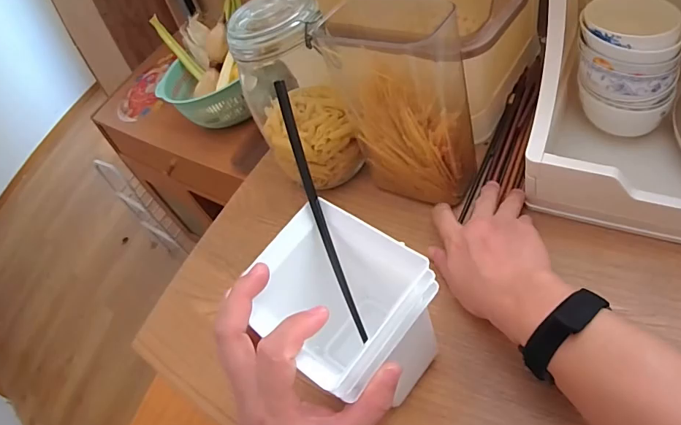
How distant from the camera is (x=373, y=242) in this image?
0.28 metres

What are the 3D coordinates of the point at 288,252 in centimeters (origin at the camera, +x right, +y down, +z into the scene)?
(-3.6, 2.7, 30.3)

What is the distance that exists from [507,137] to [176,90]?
0.69 m

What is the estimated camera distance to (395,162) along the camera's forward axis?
0.44 meters

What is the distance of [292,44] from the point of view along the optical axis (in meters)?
0.39

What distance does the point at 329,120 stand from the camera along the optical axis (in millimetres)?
473

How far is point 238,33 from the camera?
401 millimetres

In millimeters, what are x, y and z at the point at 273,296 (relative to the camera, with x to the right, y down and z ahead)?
(-47, 56, 298)

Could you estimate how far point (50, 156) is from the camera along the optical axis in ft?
6.82

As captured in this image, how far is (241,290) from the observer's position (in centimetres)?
26.6

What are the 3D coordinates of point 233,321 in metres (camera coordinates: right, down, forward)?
(-0.066, 0.065, 0.261)

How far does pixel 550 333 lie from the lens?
0.846 feet

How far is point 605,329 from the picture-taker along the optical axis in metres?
0.23
